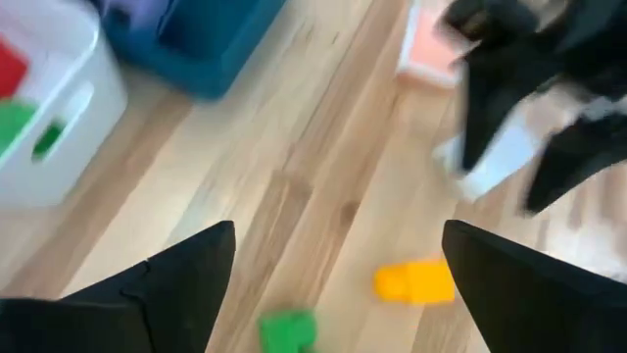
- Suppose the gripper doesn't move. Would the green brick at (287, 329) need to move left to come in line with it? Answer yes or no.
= No
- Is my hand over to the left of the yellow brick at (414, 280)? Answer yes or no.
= Yes
